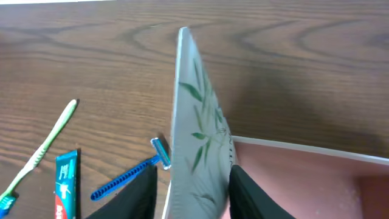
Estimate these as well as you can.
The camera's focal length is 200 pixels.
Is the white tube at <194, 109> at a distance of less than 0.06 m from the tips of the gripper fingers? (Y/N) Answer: Y
